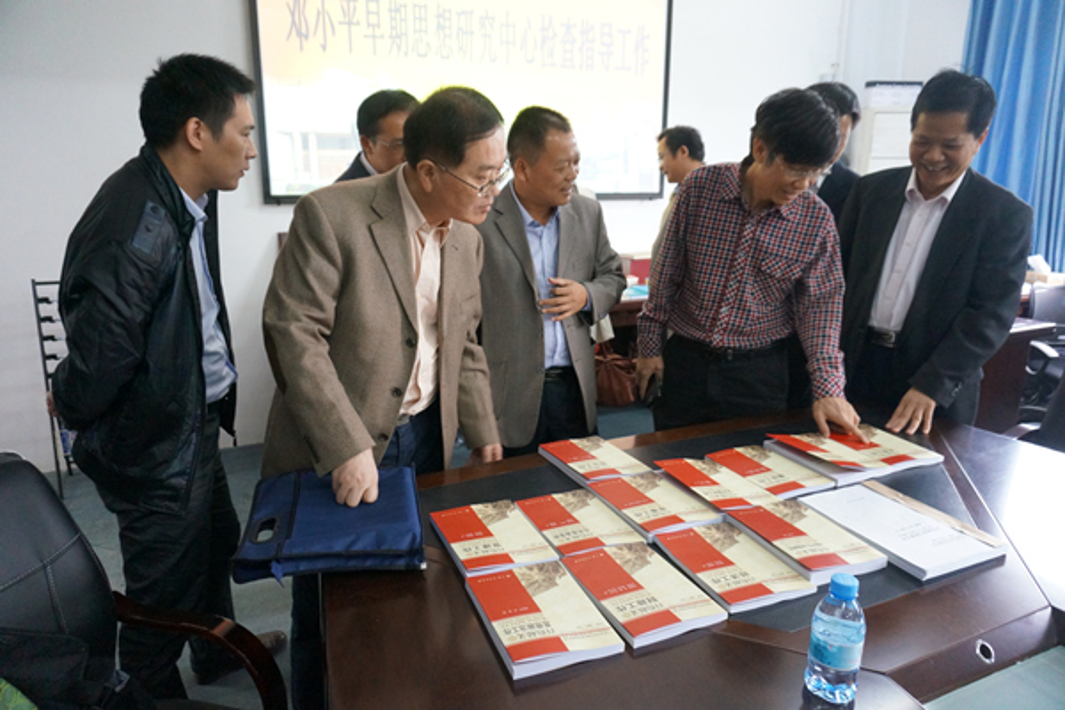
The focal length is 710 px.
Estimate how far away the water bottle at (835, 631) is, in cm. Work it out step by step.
Edge pixels: (846, 573), (827, 702)
Actual size ≈ 16.5 cm
Apparent size = √((846 − 827)² + (702 − 573)²) = 130 px
Distance = focal length × actual size / apparent size = 710 × 16.5 / 130 = 90.1 cm
